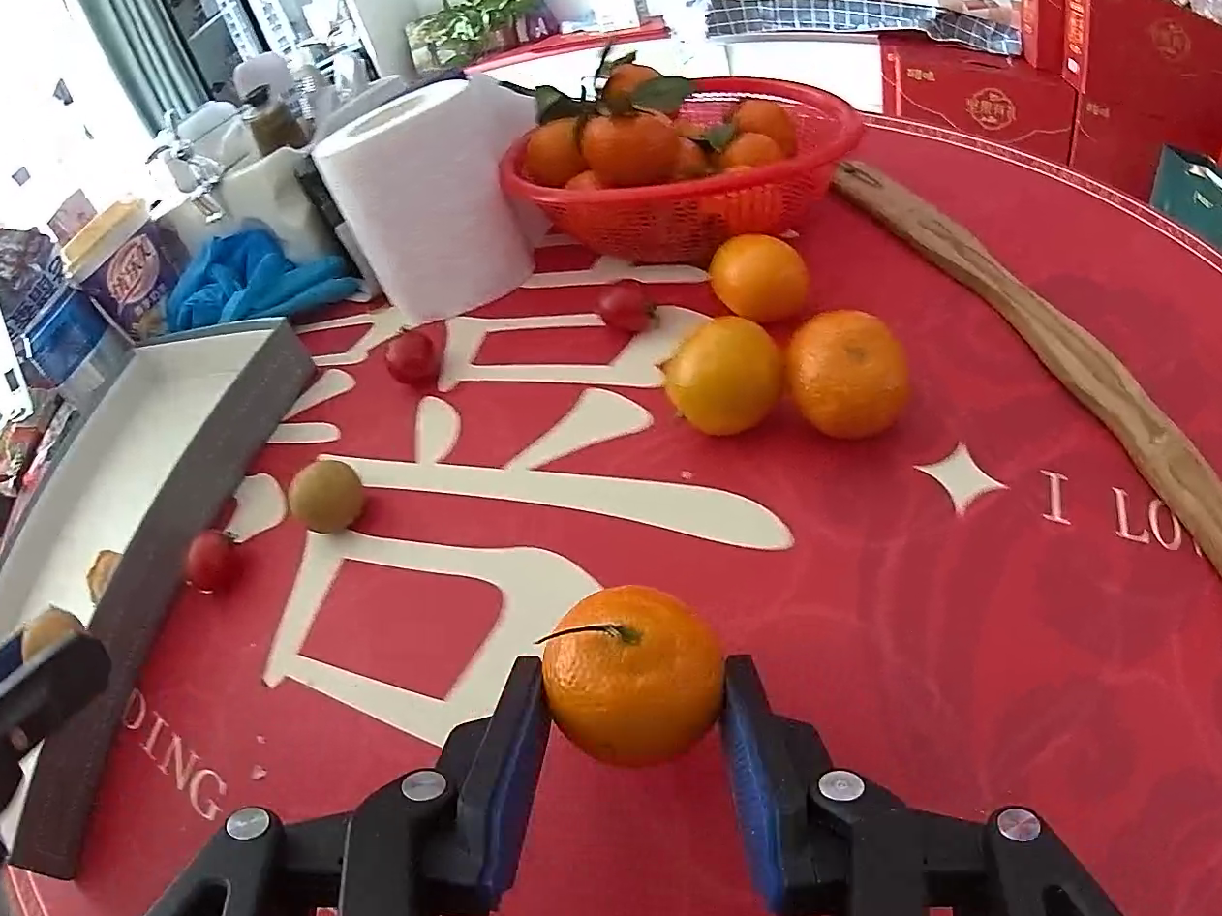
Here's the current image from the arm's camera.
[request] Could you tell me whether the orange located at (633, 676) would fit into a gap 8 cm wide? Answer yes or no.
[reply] yes
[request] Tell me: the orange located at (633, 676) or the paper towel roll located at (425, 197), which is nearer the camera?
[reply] orange
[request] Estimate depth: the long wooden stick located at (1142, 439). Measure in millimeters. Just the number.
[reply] 143
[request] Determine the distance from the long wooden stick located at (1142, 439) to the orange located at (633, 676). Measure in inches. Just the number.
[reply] 7.1
